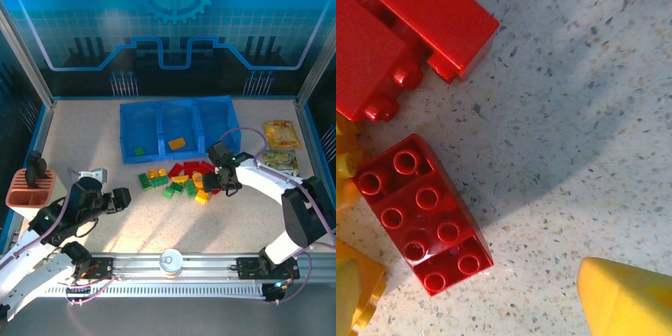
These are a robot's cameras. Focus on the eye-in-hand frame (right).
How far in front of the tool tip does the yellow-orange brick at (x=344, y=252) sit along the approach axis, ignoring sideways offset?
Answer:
2.9cm
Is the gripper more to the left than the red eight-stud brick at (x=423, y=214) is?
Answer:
no
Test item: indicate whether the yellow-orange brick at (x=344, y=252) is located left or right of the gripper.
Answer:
left
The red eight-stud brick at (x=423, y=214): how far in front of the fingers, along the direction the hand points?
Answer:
2.2cm
